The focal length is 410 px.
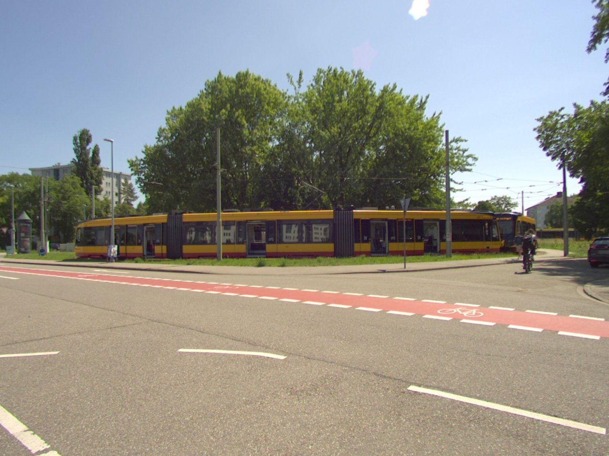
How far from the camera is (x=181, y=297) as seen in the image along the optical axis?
34.8ft

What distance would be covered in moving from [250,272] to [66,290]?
8.11m

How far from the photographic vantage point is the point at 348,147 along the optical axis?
40474 millimetres

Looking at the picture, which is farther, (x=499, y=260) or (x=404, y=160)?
(x=404, y=160)

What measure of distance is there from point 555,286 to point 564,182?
81.9 ft

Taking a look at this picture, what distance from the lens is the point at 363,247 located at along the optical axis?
26.9 metres

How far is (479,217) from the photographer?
30.4 m

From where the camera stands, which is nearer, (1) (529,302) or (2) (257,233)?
(1) (529,302)

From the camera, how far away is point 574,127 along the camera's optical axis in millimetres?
28471

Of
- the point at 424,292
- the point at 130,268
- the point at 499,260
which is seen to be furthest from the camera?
the point at 499,260

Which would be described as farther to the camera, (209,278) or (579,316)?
(209,278)

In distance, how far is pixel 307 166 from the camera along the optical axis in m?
45.9

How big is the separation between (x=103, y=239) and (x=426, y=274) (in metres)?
25.5

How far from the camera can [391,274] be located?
57.3 ft

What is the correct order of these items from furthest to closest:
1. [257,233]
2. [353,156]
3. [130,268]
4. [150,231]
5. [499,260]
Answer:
[353,156]
[150,231]
[257,233]
[499,260]
[130,268]

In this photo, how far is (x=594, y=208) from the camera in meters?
62.9

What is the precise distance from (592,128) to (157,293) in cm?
2693

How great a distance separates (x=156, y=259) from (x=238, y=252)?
623 cm

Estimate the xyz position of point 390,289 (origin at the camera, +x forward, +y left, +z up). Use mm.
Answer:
(11955, -2470, -1717)

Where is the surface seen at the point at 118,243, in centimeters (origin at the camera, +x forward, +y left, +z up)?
(3207, 1500, -123)

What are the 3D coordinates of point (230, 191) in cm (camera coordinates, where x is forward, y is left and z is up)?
(4261, 782, 373)

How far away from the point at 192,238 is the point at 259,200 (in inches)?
485

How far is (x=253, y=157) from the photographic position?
3960cm
